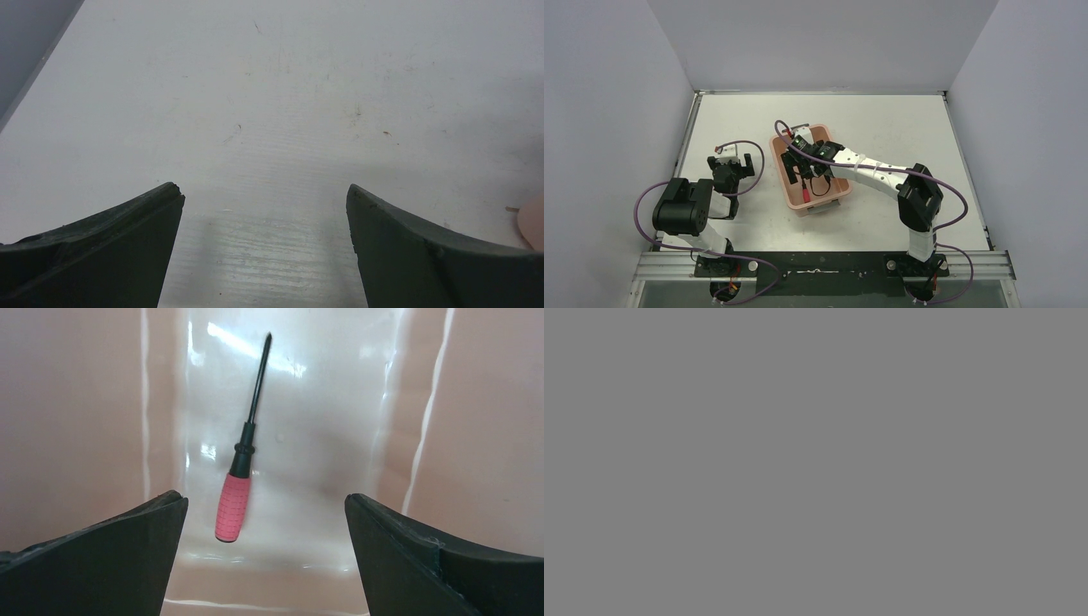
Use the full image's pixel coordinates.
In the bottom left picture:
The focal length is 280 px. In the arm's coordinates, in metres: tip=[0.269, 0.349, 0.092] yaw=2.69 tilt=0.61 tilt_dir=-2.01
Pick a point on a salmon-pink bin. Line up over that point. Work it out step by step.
Salmon-pink bin: at (71, 404)
Spot straight below the gripper: (266, 459)
Gap right in the picture ≈ -0.083 m
Gap up in the picture ≈ 0.049 m
Picture right, in the arm's axes = (cos(yaw), sin(yaw)) = (cos(2.69), sin(2.69)) = (-0.900, 0.436)
Picture up, in the arm's axes = (-sin(yaw), cos(yaw)) = (-0.436, -0.900)
Move = gap right × picture right + gap up × picture up = -0.083 × (-0.900, 0.436) + 0.049 × (-0.436, -0.900) = (0.053, -0.080) m
Target = tip + move = (0.269, 0.349) + (0.053, -0.080) = (0.322, 0.269) m
Length of the move = √(0.053² + (-0.080)²) = 0.096 m
Lined up before the move (within 0.02 m)? 0.096 ≥ 0.02, so no
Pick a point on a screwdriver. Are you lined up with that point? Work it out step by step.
Screwdriver: at (234, 504)
Spot straight below the gripper: (266, 459)
Gap right in the picture ≈ -0.025 m
Gap up in the picture ≈ -0.032 m
Picture right, in the arm's axes = (cos(yaw), sin(yaw)) = (cos(2.69), sin(2.69)) = (-0.900, 0.436)
Picture up, in the arm's axes = (-sin(yaw), cos(yaw)) = (-0.436, -0.900)
Move = gap right × picture right + gap up × picture up = -0.025 × (-0.900, 0.436) + (-0.032) × (-0.436, -0.900) = (0.036, 0.018) m
Target = tip + move = (0.269, 0.349) + (0.036, 0.018) = (0.305, 0.367) m
Length of the move = √(0.036² + 0.018²) = 0.040 m
Lined up (within 0.02 m)? 0.040 ≥ 0.02, so no
